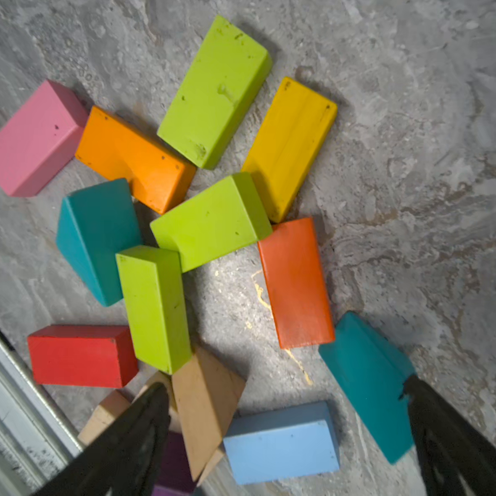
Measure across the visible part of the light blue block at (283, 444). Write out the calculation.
Actual size ≈ 6.2 cm
Opposite edges: (226, 456), (335, 434)
Size in the image = √((335 - 226)² + (456 - 434)²) = 111 px
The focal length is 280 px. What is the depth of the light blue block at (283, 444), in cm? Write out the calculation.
Distance = focal length × actual size / size in the image = 280 × 6.2 / 111 = 15.6 cm
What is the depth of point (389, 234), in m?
0.147
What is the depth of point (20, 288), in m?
0.179
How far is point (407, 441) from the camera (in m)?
0.117
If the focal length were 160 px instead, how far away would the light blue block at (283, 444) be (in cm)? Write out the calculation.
Distance = focal length × actual size / size in the image = 160 × 6.2 / 111 = 8.9 cm
